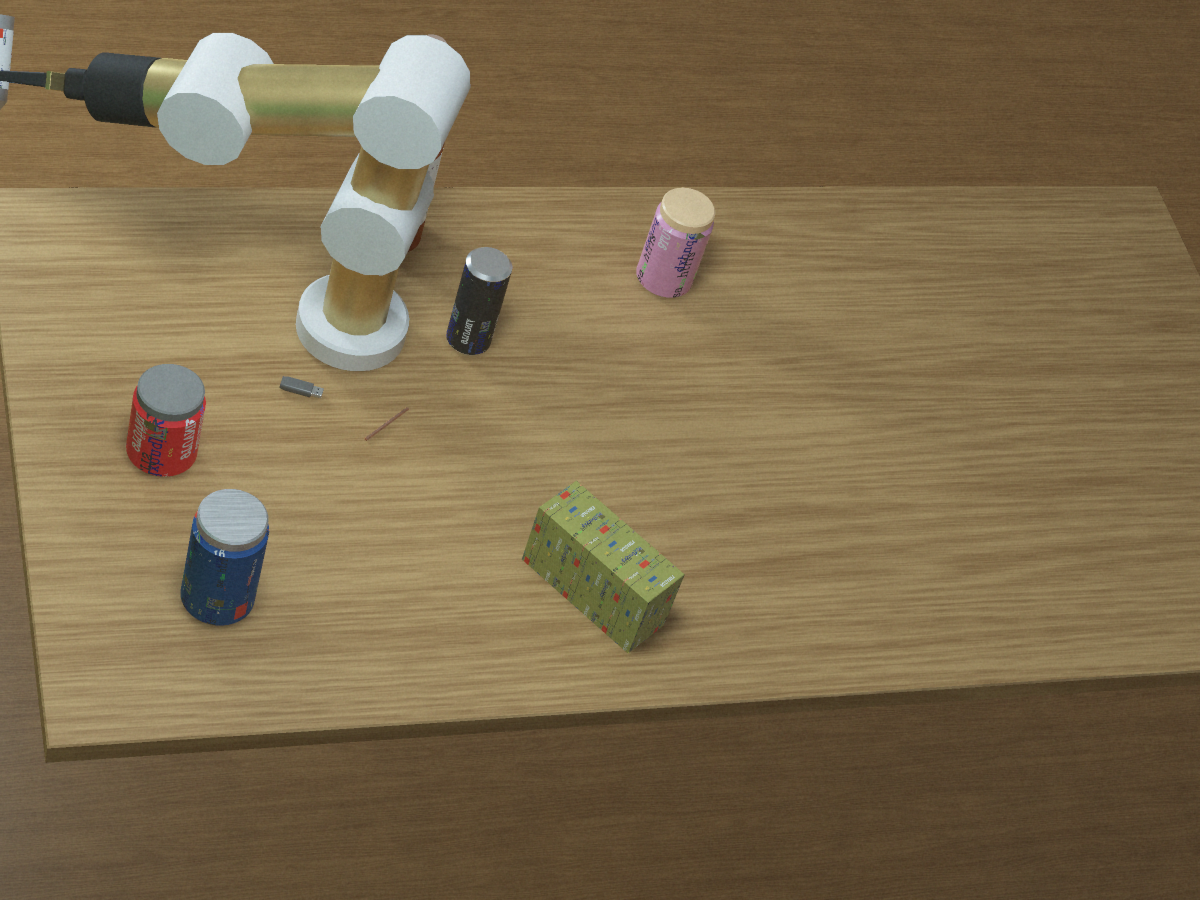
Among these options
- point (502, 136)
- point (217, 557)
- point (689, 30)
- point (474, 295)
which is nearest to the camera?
point (217, 557)

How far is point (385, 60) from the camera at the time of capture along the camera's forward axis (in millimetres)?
2775

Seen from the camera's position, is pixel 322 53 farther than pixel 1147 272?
Yes

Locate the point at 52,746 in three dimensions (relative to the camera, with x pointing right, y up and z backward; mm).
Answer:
(-539, -292, -2617)

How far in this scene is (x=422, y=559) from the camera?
2.867 meters

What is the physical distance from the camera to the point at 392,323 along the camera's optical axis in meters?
3.029

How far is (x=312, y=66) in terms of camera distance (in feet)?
9.136

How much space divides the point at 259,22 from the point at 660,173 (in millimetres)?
751

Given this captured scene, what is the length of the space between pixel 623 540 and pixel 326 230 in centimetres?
46.6

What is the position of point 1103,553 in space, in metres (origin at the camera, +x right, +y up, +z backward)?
(0.587, -0.121, -3.097)

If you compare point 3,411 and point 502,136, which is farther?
point 502,136

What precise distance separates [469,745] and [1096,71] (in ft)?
6.832

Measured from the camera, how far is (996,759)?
3.979m

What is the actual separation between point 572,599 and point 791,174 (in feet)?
6.526

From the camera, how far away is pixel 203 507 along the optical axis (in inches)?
104.96

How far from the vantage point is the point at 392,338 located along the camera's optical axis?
3014 mm

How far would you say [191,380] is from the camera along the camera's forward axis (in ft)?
9.227
